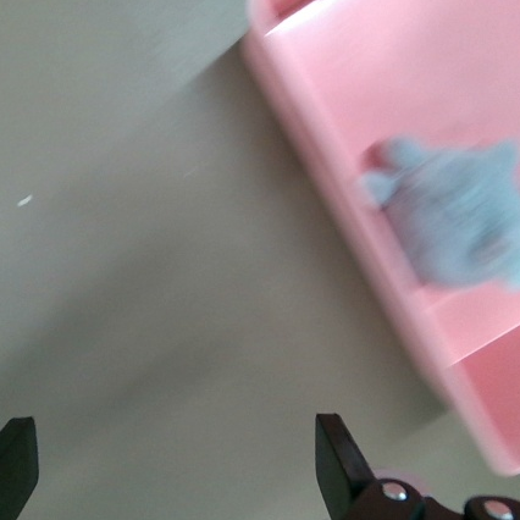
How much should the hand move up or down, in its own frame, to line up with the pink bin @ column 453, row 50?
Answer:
up: 17.6 centimeters
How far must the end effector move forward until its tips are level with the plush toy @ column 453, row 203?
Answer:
16.6 centimeters
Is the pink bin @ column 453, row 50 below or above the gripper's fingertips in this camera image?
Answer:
above
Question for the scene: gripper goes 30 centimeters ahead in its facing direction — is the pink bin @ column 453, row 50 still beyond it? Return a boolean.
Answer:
false
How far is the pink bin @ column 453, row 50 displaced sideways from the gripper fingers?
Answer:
right: 17.9 centimeters
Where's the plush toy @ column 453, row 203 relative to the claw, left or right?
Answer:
right
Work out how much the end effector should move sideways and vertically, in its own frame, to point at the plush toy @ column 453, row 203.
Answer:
right: 18.1 centimeters; up: 7.4 centimeters
